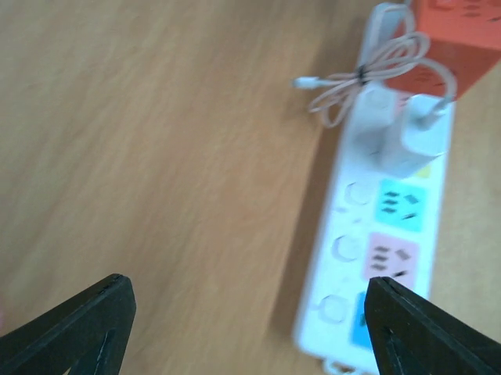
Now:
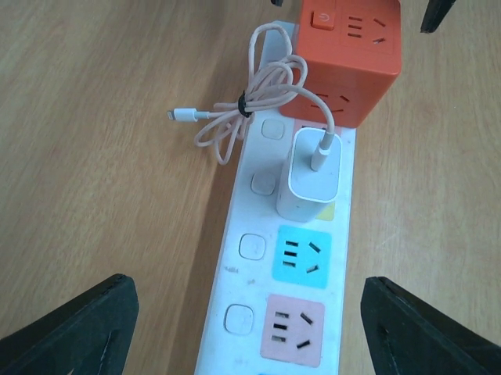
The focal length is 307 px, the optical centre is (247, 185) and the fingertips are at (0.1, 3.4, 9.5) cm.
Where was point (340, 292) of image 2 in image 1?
[433, 237]
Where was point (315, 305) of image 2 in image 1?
[410, 244]
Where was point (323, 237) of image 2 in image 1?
[418, 192]
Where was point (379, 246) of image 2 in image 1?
[465, 209]
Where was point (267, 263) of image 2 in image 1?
[370, 208]
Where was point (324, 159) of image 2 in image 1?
[438, 119]
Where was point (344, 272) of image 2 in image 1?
[437, 221]
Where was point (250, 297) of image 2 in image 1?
[355, 233]
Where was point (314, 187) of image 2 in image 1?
[423, 143]
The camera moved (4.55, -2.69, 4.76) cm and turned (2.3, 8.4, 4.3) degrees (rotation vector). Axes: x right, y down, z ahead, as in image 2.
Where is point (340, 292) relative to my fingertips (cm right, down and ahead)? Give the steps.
Same point in image 1: (433, 237)
Lens distortion: small
Corrected for the turn = (433, 237) rotated by (-2.3, -8.4, -4.3) degrees = (381, 234)
Disparity in y = 234 - 292 = -58 px
Pixels from centre = 234 - 185 = 49 px
Depth = (focal length * move down - pixels from centre * move ahead) / disparity = (307 * (-2.69) - 49 * 4.76) / (-58) = (-825.83 - 233.24) / (-58) = -1059.07 / (-58) = 18.3 cm
Right of the camera = (x - centre x) * depth / focal length = (340 - 247) * 18.3 / 307 = 5.5 cm
Down from the camera = (y - centre y) * depth / focal length = (292 - 185) * 18.3 / 307 = 6.4 cm
From the fingertips = (right, down, depth) - fingertips = (5.5, 6.4, 18.3) - (0.1, 3.4, 9.5) = (5.4, 3.0, 8.8) cm
Is that point where the fingertips would close? no
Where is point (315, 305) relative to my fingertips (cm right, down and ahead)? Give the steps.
Same point in image 1: (410, 244)
Lens distortion: small
Corrected for the turn = (410, 244) rotated by (-2.3, -8.4, -4.3) degrees = (361, 243)
Disparity in y = 243 - 305 = -62 px
Pixels from centre = 243 - 185 = 58 px
Depth = (focal length * move down - pixels from centre * move ahead) / disparity = (307 * (-2.69) - 58 * 4.76) / (-62) = (-825.83 - 276.08) / (-62) = -1101.91 / (-62) = 17.8 cm
Right of the camera = (x - centre x) * depth / focal length = (315 - 247) * 17.8 / 307 = 3.9 cm
Down from the camera = (y - centre y) * depth / focal length = (305 - 185) * 17.8 / 307 = 7.0 cm
From the fingertips = (right, down, depth) - fingertips = (3.9, 7.0, 17.8) - (0.1, 3.4, 9.5) = (3.8, 3.6, 8.3) cm
Is that point where the fingertips would close? no
